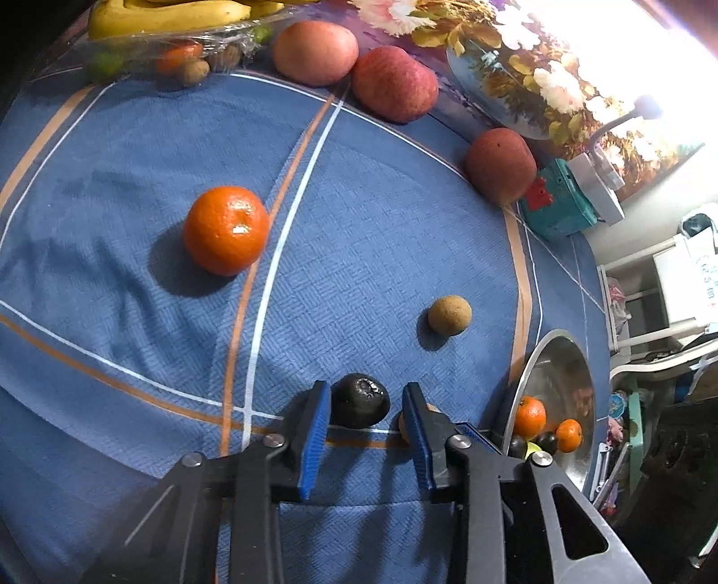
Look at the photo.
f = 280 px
Now find how far the point at x=211, y=127 is from the point at x=430, y=108. In inches, please. Just the number.
7.1

What distance separates the point at x=390, y=79 from the camera (inches)? Just the number.
6.2

How far does the camera sit from the point at x=430, y=108 (inches)? Just the number.
7.4

What is the depth value of the point at x=584, y=321 (inches)? Just the number.
12.8

In terms of distance from the camera, does the point at x=402, y=261 exceed the point at x=236, y=421? Write 1 for yes and 0 for no.
1

